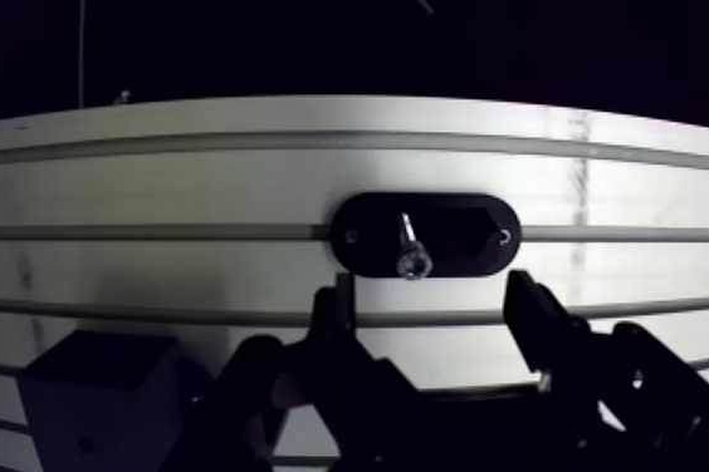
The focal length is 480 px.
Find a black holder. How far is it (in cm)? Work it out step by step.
Location: (478, 235)
Edge pixels: (327, 236), (522, 236)
Size in the image = 522 - 327 = 195 px
Actual size: about 10.6 cm
Depth = focal length * actual size / size in the image = 480 * 10.6 / 195 = 26.1 cm
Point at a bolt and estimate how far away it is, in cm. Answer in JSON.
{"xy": [411, 249], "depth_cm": 21.0}
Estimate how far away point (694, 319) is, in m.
0.277
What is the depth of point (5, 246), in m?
0.259
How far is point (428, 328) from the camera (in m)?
0.272
